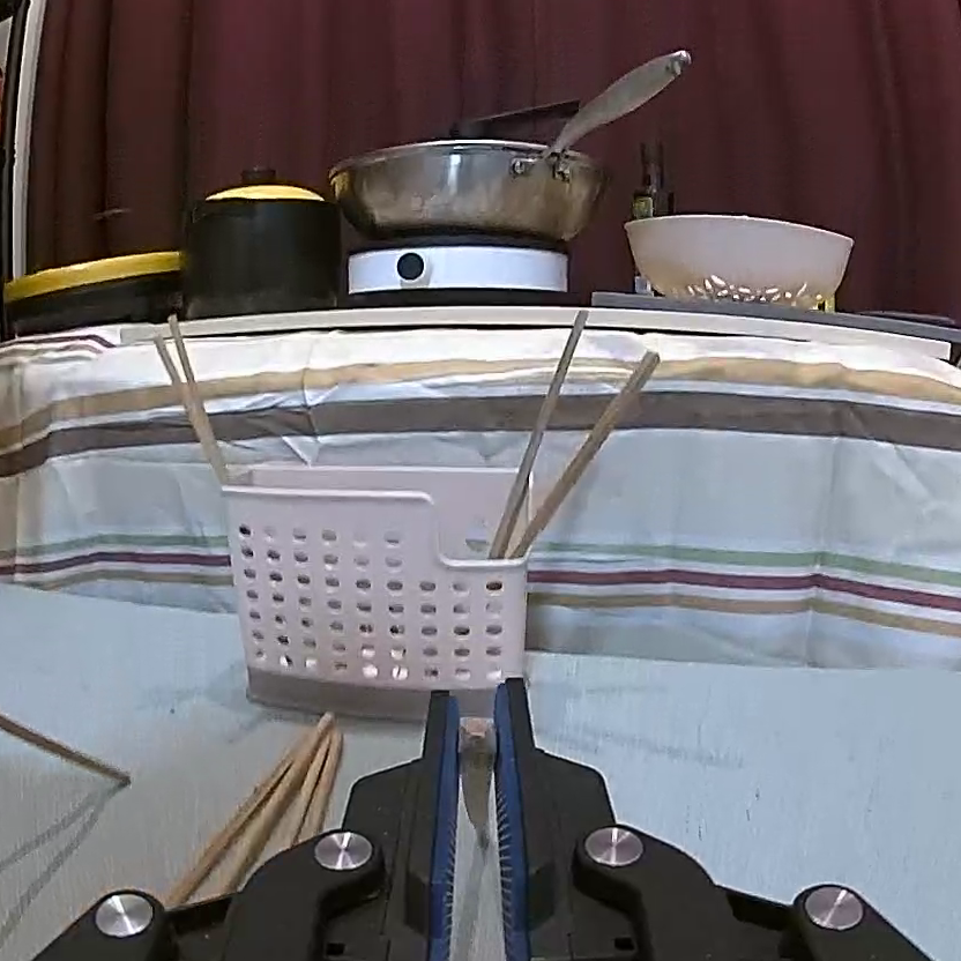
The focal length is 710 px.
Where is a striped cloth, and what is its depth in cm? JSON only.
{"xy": [817, 504], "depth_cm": 53.0}
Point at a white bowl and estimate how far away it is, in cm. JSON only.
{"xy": [746, 259], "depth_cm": 56.6}
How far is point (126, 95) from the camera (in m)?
1.04
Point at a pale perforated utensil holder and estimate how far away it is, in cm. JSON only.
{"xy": [367, 593], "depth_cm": 41.1}
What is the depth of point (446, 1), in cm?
94.2
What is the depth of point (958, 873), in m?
0.26
